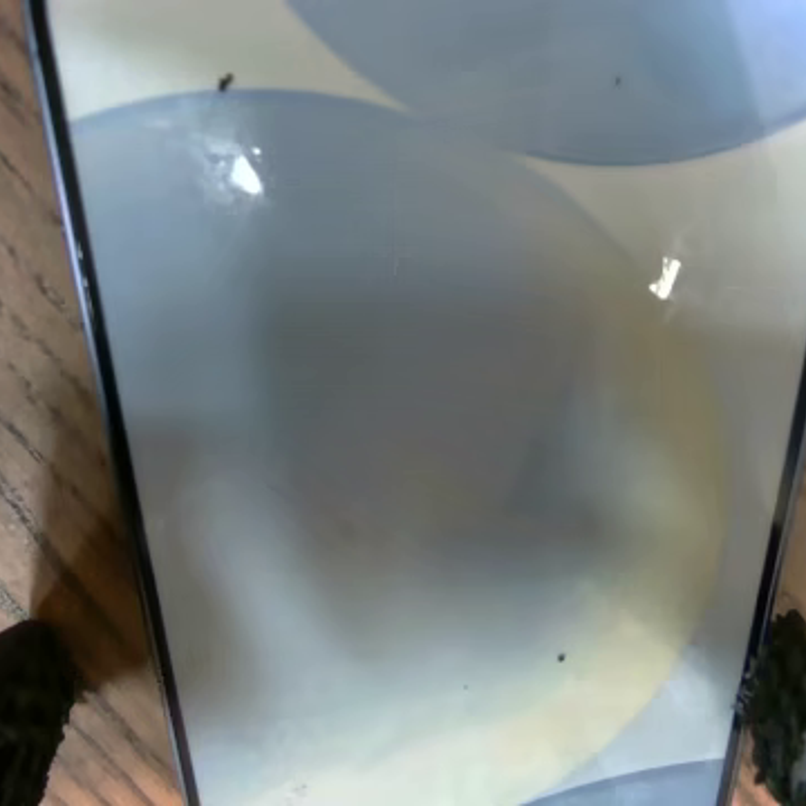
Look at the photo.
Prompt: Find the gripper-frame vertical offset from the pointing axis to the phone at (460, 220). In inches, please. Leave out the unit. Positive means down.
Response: -2.2

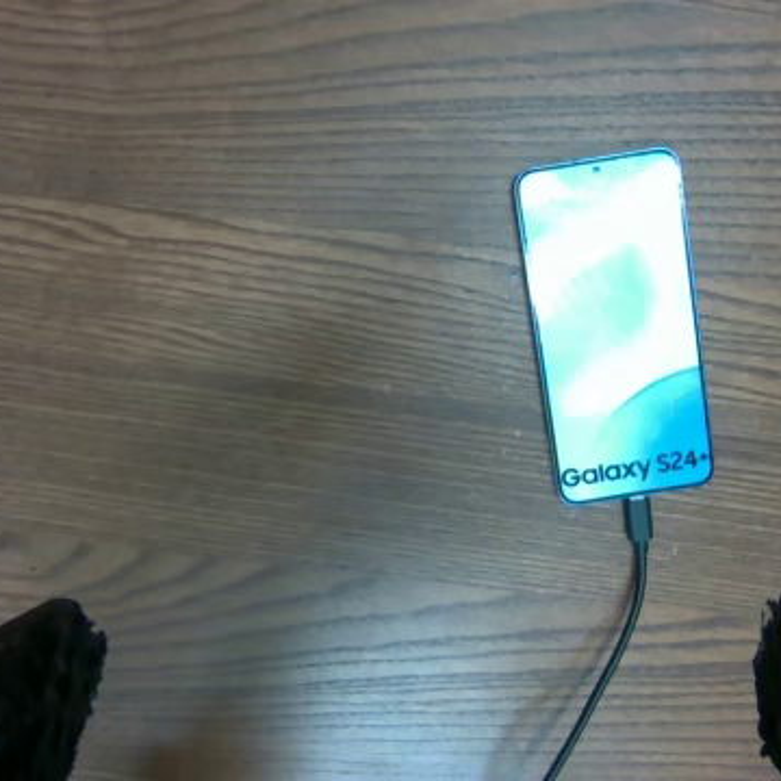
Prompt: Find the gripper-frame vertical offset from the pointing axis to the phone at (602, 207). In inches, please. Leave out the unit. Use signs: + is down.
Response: -0.3

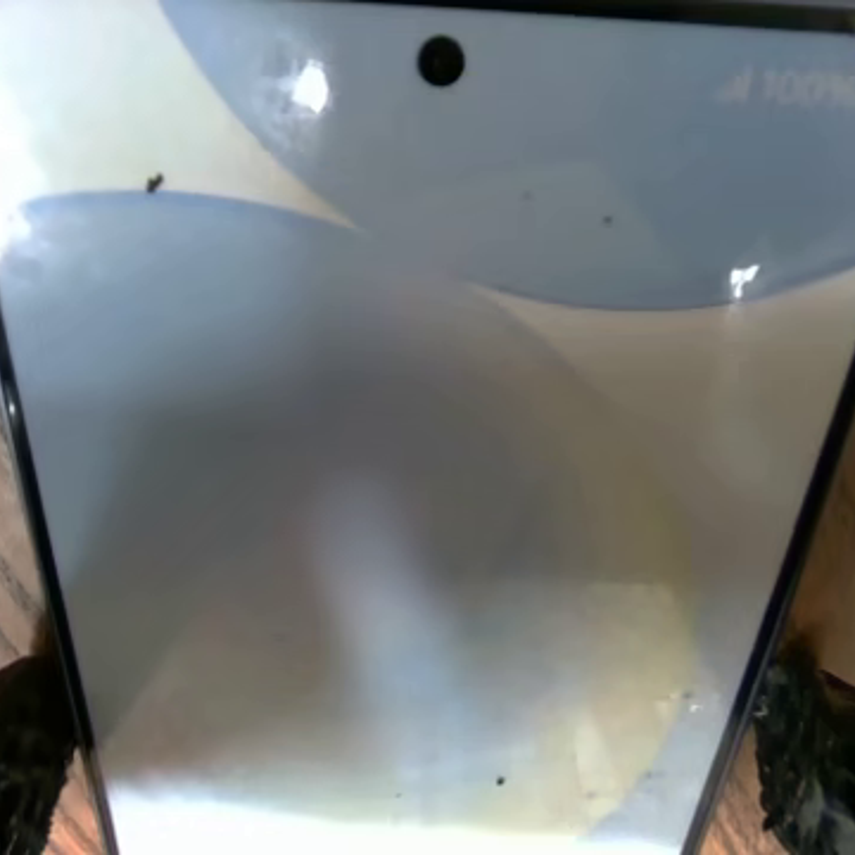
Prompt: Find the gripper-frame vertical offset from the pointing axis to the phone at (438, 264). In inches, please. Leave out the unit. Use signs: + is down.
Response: -2.2

